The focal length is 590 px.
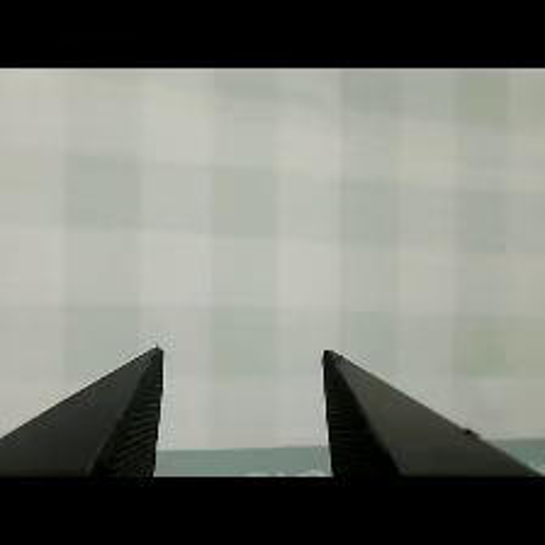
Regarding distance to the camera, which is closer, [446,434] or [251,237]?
[446,434]

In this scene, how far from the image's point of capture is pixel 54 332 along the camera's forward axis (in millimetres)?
302

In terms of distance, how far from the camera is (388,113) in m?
0.350

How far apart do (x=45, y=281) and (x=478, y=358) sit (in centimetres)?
26.2

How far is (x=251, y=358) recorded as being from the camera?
33.0 centimetres

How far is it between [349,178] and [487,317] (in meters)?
0.127

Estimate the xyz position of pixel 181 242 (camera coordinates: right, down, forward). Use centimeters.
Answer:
(-4.0, -2.2, 31.9)

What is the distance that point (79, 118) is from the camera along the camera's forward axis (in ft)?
0.997

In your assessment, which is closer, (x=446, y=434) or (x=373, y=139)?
(x=446, y=434)

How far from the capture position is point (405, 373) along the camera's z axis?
13.97 inches

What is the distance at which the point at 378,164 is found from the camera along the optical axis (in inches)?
13.74

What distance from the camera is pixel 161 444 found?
31.7 cm

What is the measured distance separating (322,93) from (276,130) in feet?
0.119

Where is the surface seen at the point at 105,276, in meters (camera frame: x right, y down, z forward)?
(-0.078, -0.003, 0.308)

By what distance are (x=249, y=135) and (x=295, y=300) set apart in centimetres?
9.7

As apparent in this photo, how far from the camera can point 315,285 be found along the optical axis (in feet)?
1.113

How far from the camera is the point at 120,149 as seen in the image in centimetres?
31.0

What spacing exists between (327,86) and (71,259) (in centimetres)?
17.5

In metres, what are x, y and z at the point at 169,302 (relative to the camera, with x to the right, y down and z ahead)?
(-0.046, 0.011, 0.317)

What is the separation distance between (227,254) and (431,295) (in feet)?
0.429
